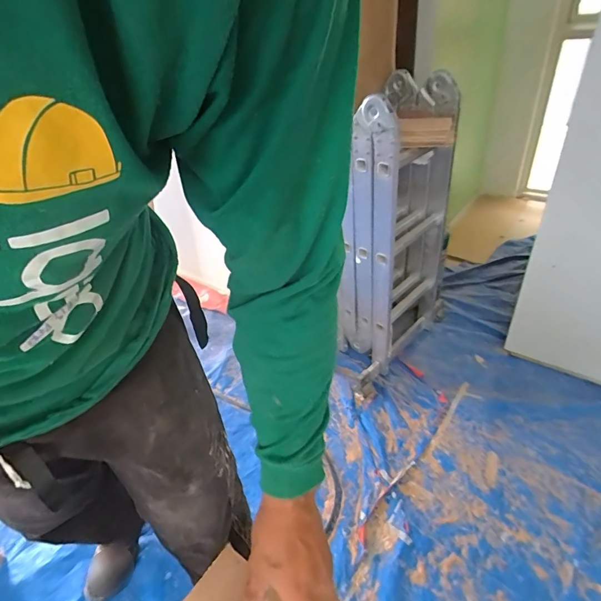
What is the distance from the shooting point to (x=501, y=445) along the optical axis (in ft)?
4.25

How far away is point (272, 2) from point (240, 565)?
56.1 centimetres

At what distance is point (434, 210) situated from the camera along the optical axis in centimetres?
135.9

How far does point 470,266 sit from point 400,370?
0.84 meters

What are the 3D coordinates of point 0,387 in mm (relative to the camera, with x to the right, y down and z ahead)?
(-239, 70, 314)

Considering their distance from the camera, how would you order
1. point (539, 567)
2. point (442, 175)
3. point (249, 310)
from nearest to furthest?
point (249, 310) < point (539, 567) < point (442, 175)

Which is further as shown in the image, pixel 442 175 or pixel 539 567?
pixel 442 175

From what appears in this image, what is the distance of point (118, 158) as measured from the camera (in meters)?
0.18

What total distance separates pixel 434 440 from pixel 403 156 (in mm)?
908

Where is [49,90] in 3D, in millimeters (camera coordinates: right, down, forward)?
(-93, -78, 146)

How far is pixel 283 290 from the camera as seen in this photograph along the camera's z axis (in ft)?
1.07

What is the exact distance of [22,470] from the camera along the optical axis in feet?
1.52

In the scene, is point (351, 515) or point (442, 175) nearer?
point (351, 515)

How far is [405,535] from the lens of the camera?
1056 mm

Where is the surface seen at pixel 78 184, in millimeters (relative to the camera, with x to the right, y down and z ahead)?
(-103, -54, 182)

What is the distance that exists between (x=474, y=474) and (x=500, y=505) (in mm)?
100

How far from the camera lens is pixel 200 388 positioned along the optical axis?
54.1 centimetres

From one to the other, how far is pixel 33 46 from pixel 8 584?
4.694ft

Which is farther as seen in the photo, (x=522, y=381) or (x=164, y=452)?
(x=522, y=381)

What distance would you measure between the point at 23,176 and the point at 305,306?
0.22 metres

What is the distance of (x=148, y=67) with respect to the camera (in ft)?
0.54

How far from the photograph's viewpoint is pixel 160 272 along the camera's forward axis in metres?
0.46

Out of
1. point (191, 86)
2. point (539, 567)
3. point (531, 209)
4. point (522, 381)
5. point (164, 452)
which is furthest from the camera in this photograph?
point (531, 209)
